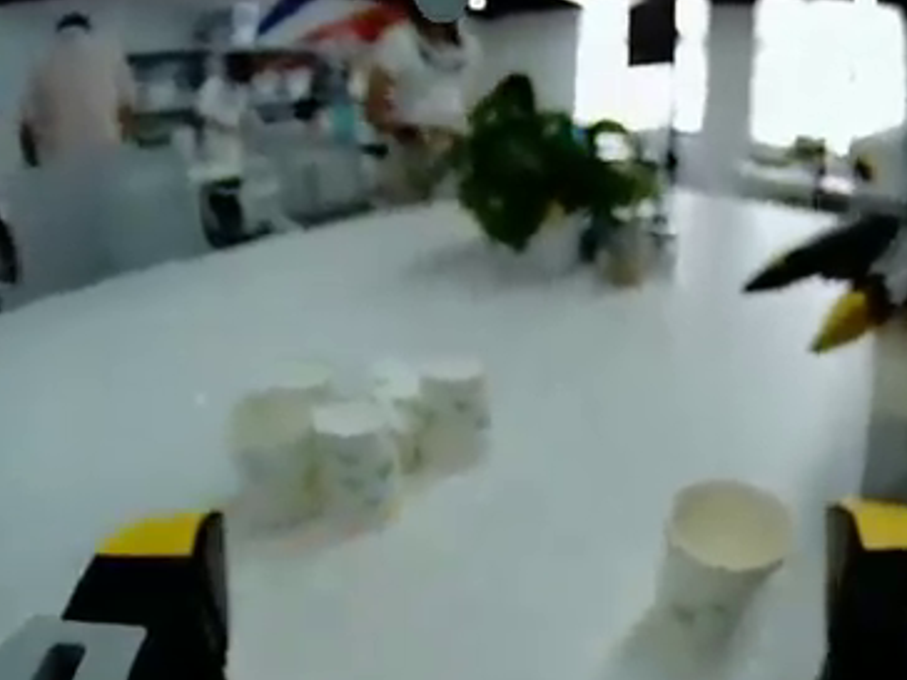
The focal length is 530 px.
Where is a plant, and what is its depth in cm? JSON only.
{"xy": [527, 163], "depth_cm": 77.9}
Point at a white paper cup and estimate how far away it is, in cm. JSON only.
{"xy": [726, 536], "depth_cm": 25.2}
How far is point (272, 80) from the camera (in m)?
4.619
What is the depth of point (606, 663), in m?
0.246
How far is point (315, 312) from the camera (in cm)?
73.4
